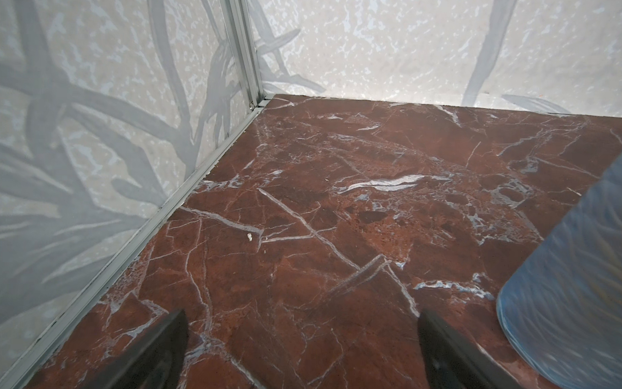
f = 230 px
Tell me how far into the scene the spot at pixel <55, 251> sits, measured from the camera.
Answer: 8.6 in.
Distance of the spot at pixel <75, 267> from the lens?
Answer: 9.2 in.
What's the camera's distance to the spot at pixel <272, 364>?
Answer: 6.0 in.
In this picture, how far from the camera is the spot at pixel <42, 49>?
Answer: 7.4 in.
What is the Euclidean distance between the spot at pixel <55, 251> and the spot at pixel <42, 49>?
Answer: 6.8 in.
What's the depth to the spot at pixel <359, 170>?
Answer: 10.8 in.
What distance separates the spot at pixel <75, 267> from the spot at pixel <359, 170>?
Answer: 12.8 in.
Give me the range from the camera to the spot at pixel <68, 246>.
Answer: 8.9 in.
